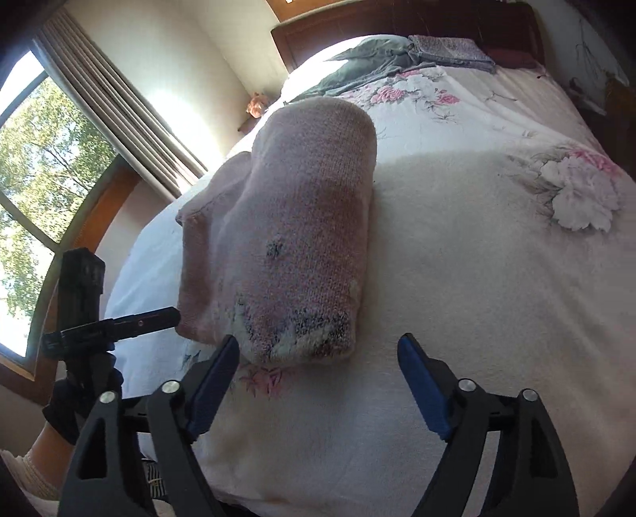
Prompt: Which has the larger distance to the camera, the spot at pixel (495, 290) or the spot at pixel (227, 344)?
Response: The spot at pixel (495, 290)

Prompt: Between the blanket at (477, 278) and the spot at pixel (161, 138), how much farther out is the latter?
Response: 841mm

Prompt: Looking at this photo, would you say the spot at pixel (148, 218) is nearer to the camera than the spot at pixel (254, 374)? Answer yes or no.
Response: No

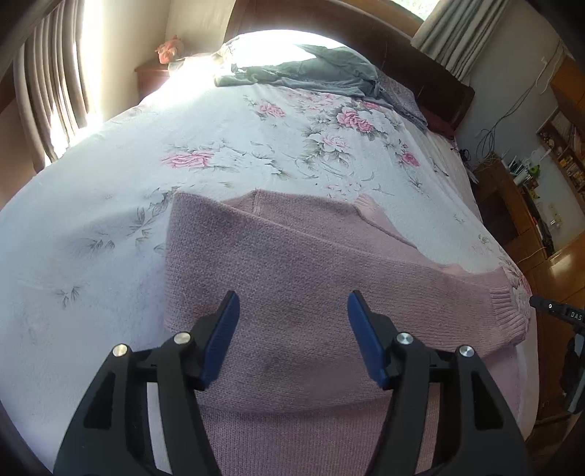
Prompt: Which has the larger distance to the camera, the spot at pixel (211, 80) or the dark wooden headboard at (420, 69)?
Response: The dark wooden headboard at (420, 69)

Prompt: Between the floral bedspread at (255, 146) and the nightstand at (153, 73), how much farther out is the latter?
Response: 419mm

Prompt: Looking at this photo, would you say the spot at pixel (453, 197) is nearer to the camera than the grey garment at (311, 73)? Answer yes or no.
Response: Yes

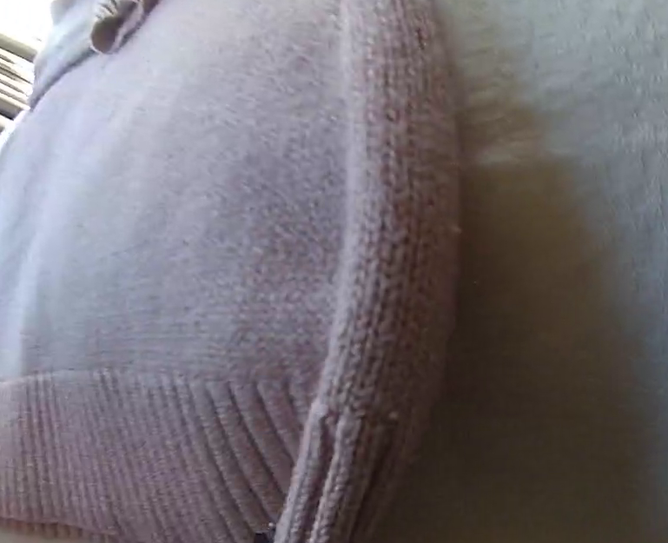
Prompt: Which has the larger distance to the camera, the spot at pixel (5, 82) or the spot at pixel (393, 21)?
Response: The spot at pixel (5, 82)

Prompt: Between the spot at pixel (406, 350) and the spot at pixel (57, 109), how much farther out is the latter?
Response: 254mm

